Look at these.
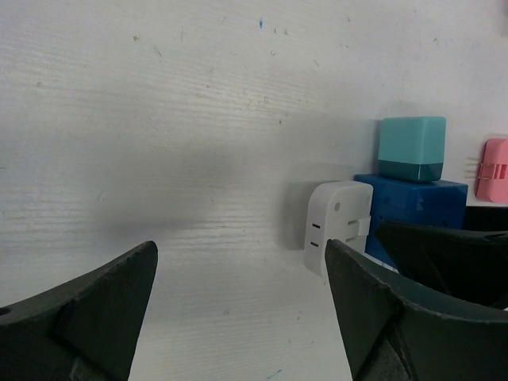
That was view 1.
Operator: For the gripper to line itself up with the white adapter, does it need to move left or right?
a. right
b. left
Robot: a
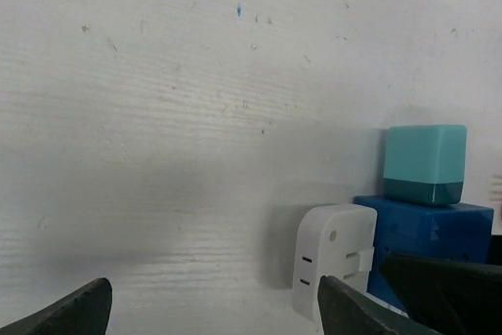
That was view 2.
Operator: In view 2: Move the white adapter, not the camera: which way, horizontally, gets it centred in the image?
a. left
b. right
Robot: a
